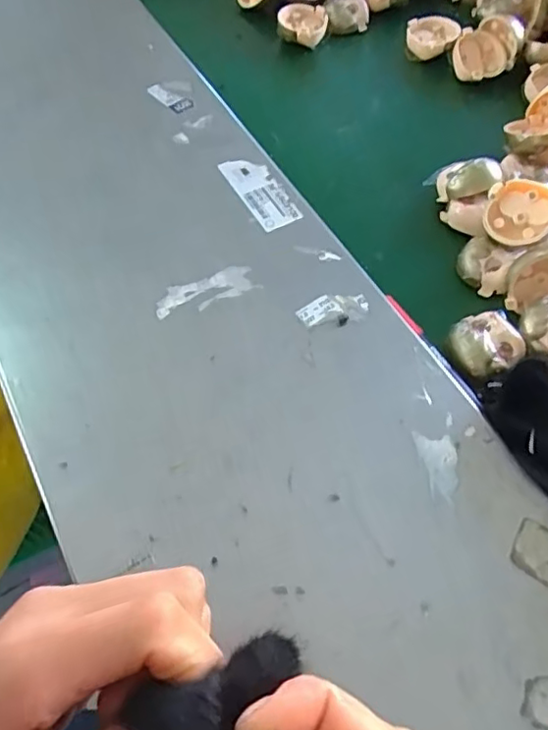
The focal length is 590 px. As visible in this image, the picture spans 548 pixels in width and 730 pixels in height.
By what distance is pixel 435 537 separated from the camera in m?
0.316

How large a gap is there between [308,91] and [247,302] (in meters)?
0.259

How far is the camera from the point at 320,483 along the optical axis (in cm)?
33.0

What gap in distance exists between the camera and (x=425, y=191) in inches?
18.26

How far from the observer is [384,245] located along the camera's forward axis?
17.96 inches

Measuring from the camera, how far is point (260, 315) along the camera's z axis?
386 millimetres

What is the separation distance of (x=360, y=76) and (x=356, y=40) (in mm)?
64

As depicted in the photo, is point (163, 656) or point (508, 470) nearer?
point (163, 656)

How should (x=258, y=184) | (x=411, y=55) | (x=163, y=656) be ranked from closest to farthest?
1. (x=163, y=656)
2. (x=258, y=184)
3. (x=411, y=55)

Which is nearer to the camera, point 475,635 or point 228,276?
point 475,635

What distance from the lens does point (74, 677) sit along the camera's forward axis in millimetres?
177

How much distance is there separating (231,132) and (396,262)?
172 mm

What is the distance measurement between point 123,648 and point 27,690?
0.096ft

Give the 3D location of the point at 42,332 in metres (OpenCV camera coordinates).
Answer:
(-0.155, -0.022, 0.396)

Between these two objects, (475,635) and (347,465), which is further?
(347,465)

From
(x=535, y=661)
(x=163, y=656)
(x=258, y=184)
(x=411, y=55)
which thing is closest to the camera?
(x=163, y=656)

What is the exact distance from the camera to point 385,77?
1.801ft

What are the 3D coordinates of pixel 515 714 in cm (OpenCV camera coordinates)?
(11.0, 15.9, 27.7)

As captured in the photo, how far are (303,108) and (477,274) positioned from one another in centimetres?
23.0

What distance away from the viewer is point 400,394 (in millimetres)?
352

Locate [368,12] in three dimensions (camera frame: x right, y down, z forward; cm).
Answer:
(9.7, -36.0, 58.1)

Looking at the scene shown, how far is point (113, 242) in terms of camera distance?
42.6 cm

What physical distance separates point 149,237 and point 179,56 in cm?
20.2
